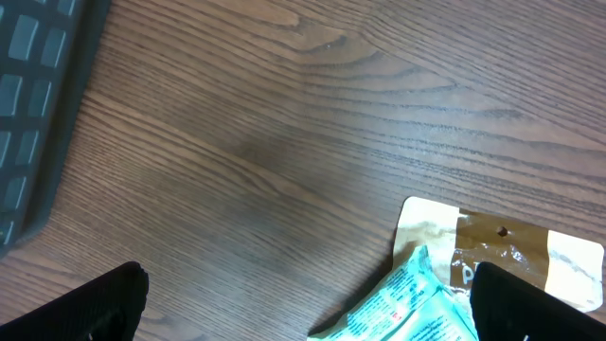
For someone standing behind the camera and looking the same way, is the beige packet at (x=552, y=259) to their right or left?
right
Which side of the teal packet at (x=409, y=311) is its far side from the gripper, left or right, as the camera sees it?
right
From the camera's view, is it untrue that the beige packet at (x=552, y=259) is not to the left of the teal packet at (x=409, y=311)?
no
